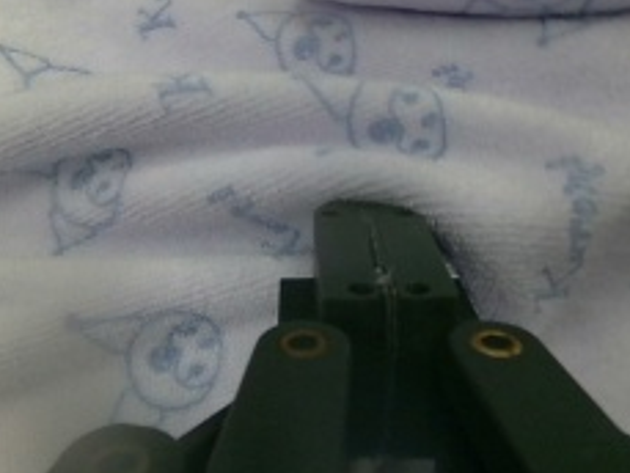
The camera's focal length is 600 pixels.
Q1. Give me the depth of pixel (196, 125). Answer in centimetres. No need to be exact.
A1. 14cm

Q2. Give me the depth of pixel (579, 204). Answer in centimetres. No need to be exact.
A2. 12cm

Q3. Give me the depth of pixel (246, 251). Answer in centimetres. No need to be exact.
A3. 14cm

